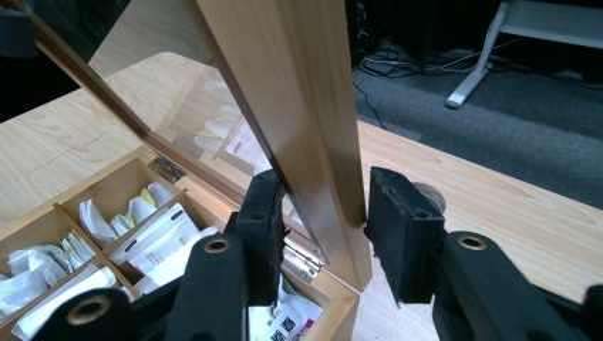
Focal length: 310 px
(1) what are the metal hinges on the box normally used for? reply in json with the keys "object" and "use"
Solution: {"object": "hinge", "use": "joining the lid to the box so it can swing open and shut"}
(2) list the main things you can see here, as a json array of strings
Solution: ["black gripper fingers", "wooden box with compartments", "open lid with a clear panel", "white packets", "metal hinges", "wooden table", "dark carpet", "cables", "white furniture leg"]
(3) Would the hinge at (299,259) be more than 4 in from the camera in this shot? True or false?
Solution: true
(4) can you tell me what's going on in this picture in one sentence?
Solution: a black gripper has its fingers on either side of the raised lid of a wooden box, which sits on a wooden table and has packets in its compartments.
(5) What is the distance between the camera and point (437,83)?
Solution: 66.6 in
